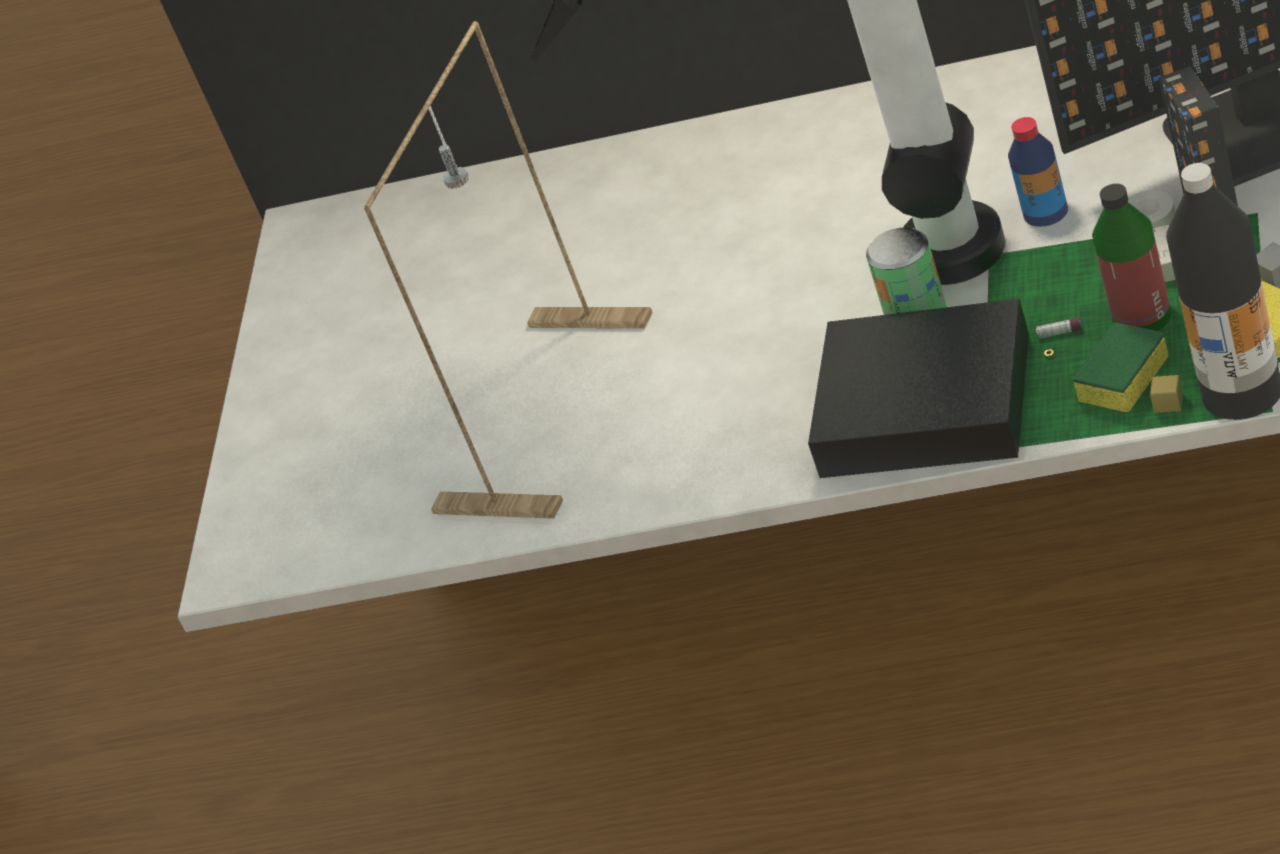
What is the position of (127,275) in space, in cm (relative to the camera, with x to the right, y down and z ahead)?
(-92.9, -27.4, 546.2)

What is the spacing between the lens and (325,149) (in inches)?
159.77

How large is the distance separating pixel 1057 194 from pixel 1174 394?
396mm

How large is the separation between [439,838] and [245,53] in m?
1.117

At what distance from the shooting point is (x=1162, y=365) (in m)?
3.381

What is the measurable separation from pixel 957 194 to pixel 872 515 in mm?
1014

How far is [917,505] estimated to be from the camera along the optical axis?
442.3 centimetres

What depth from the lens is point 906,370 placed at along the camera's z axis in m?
3.412

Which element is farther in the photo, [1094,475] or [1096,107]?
[1094,475]

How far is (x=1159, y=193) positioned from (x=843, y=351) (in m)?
0.440

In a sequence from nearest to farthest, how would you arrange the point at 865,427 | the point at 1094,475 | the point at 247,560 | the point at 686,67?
the point at 865,427, the point at 247,560, the point at 686,67, the point at 1094,475

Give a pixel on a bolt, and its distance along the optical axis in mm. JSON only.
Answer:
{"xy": [453, 173], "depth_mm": 3405}

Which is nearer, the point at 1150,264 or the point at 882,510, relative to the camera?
the point at 1150,264

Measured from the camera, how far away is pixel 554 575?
4536mm

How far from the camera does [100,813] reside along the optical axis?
14.547 ft

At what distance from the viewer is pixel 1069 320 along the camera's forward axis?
11.353 feet

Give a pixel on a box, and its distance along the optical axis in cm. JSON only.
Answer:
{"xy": [920, 389], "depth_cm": 338.1}

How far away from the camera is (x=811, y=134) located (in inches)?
153.45

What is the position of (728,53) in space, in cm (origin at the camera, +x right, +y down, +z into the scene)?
(11.5, -48.7, 392.9)
